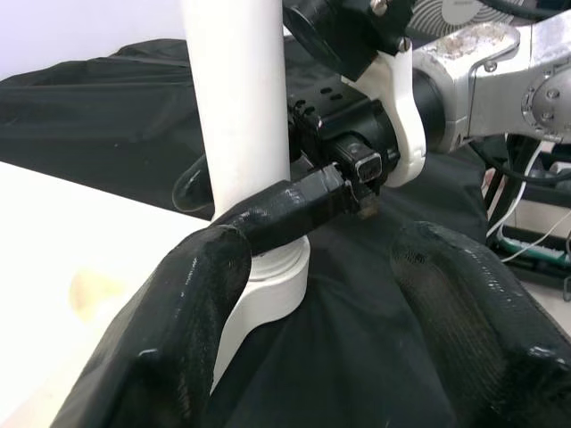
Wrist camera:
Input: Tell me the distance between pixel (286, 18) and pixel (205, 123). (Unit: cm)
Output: 5.2
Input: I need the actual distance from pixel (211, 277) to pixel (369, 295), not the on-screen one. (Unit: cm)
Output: 15.3
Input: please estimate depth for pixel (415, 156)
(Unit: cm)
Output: 16.7
